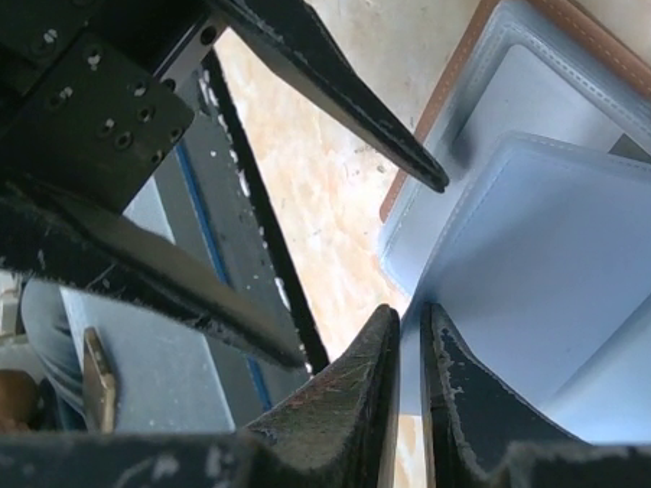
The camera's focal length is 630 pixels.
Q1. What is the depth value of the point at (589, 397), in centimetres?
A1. 15.8 cm

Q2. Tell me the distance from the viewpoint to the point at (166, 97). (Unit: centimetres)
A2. 18.4 cm

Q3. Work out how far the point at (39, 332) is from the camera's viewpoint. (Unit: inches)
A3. 36.1 in

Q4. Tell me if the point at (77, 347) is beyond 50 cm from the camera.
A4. yes

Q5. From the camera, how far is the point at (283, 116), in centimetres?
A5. 30.1 cm

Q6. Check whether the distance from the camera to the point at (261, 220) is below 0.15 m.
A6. no

